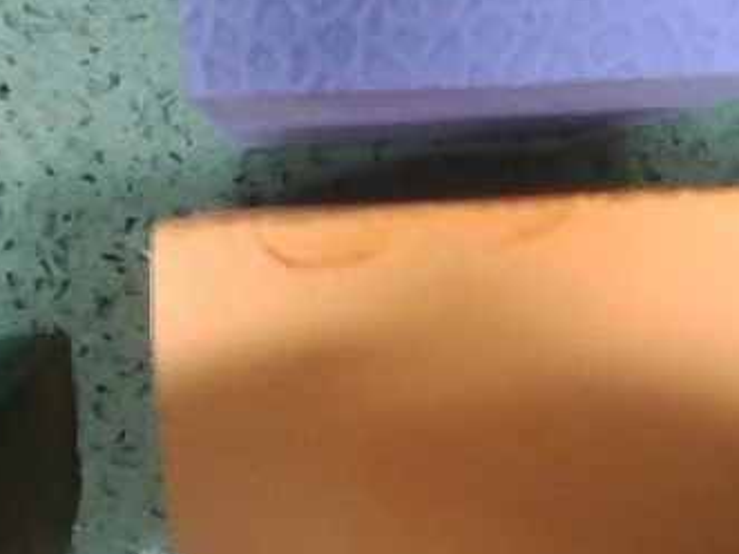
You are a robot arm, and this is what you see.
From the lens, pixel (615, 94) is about 4.2 inches away.
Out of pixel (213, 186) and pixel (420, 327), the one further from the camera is pixel (213, 186).
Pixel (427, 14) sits 3.7 inches from the camera.
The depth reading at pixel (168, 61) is 6.0 inches.
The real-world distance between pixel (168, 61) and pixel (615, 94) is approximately 2.8 inches.
